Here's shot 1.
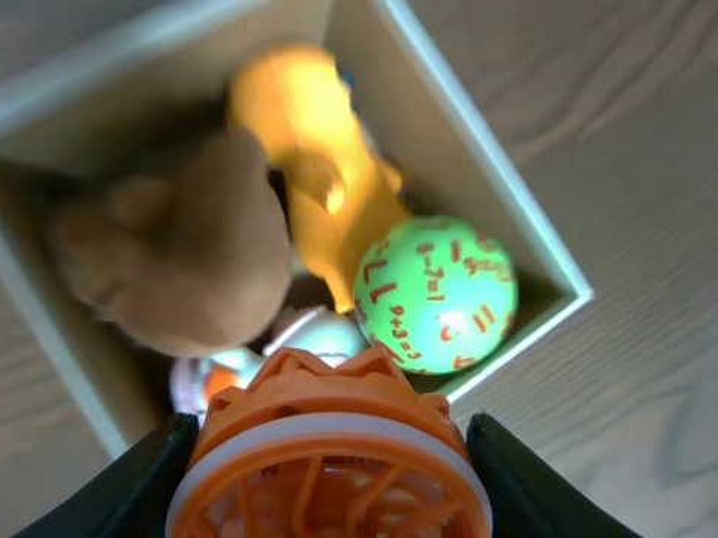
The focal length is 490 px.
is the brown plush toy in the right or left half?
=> left
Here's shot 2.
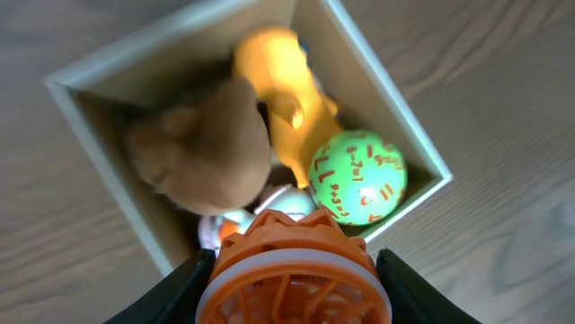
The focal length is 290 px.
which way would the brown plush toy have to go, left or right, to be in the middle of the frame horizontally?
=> right
